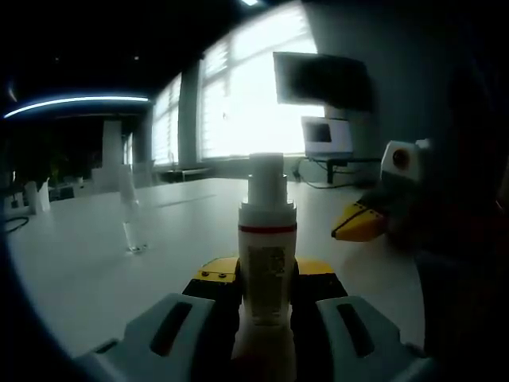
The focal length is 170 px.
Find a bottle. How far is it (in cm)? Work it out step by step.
Pixel: (267, 215)
Edge pixels: (238, 239), (295, 239)
Apparent size = 295 - 238 = 57 px
Physical size ~ 2.7 cm
Distance from the camera = focal length * physical size / apparent size = 170 * 2.7 / 57 = 8.1 cm
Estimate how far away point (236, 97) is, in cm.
173.4
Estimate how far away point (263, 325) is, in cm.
7.7
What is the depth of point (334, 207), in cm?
37.2
